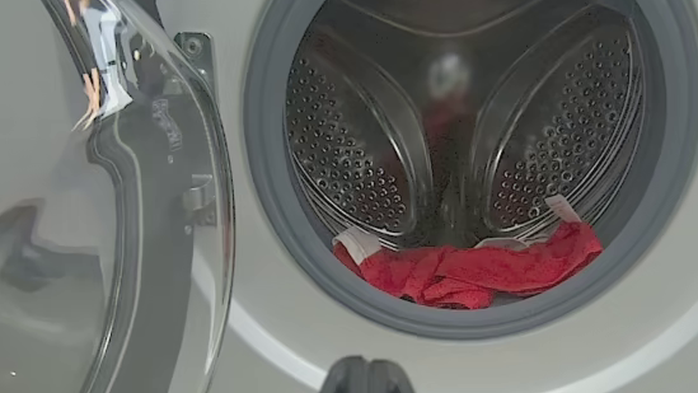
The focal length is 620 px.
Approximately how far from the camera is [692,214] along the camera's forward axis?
0.44m

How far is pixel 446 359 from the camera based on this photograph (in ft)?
1.62

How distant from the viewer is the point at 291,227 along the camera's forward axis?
0.48 meters

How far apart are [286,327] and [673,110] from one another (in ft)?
1.07

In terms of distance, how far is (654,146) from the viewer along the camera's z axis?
0.43 metres

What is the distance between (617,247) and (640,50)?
0.445 feet

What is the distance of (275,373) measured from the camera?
0.50m

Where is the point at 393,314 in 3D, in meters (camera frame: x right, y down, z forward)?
(0.036, 0.094, 0.488)

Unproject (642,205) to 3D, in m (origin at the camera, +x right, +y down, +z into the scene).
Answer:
(0.210, 0.006, 0.442)

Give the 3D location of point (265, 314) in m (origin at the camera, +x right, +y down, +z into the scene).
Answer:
(-0.069, 0.097, 0.504)

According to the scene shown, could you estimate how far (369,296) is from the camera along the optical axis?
488 mm

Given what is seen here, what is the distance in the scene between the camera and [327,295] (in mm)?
496

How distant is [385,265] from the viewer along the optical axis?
509 millimetres

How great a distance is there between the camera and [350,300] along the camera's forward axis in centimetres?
49.0

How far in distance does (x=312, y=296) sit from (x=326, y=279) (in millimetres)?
21
